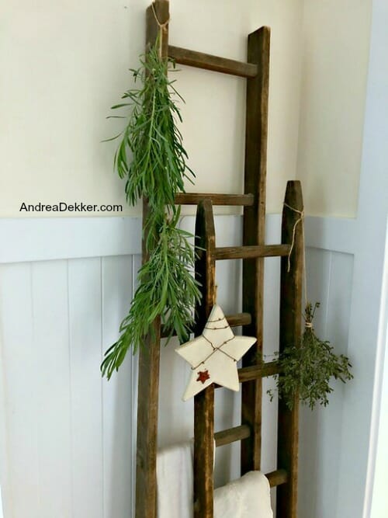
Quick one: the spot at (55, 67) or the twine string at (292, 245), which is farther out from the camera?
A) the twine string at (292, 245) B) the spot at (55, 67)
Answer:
A)
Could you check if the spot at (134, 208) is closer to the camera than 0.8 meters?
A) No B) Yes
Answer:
A)
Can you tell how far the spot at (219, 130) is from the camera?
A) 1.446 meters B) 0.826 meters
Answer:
A)
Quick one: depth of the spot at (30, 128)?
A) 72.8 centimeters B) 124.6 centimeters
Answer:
B)
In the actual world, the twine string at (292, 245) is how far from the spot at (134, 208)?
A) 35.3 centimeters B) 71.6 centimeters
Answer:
A)
